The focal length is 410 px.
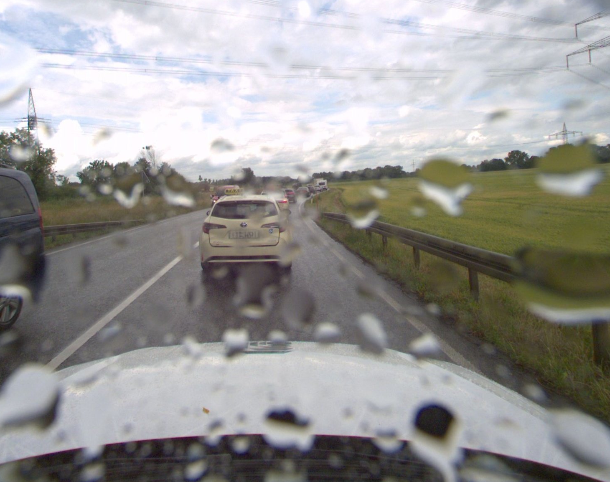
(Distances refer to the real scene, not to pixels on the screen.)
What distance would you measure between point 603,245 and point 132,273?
48.5 ft

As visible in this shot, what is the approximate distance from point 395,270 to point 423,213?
881 inches

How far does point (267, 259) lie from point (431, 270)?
2.86 metres

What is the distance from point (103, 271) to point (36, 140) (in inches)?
2765

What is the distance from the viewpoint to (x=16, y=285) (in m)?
4.45

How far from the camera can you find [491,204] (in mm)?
34856

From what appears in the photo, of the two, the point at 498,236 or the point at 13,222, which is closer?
the point at 13,222

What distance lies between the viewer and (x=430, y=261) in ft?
24.4

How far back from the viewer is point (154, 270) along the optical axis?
7612 mm

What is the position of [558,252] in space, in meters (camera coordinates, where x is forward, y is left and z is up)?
(13.14, -7.30, -0.23)

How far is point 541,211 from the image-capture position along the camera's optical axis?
27.6 m

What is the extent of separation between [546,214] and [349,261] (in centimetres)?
2090

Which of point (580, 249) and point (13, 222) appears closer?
point (13, 222)

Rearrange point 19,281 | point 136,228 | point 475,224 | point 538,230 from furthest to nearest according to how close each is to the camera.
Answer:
1. point 475,224
2. point 538,230
3. point 136,228
4. point 19,281

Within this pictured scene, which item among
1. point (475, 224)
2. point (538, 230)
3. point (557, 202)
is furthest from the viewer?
point (557, 202)

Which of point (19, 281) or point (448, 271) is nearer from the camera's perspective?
point (19, 281)

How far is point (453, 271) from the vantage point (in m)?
7.13

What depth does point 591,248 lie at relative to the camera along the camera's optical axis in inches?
568

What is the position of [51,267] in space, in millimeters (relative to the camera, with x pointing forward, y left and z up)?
(5236, 3487, -371)

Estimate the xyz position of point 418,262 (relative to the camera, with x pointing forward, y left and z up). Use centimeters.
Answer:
(757, -192, -34)

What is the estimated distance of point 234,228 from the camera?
6.87 metres

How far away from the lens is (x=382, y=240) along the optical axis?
9692 mm

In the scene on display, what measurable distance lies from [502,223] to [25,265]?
2144 cm
